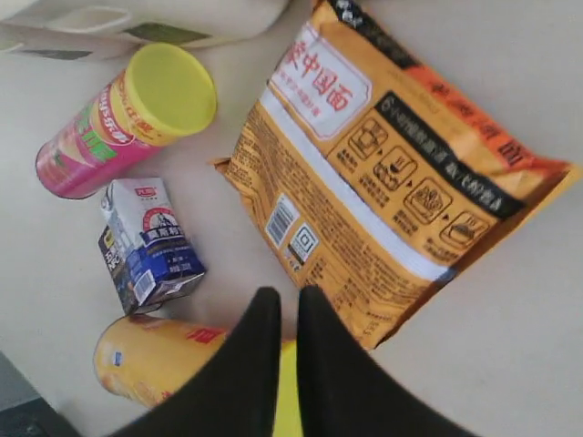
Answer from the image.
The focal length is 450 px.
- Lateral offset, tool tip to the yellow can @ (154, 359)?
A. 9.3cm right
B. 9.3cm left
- B.
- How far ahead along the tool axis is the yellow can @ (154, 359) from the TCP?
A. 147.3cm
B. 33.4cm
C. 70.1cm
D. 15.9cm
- D.
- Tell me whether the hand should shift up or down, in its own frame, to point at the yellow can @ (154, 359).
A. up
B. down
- B.
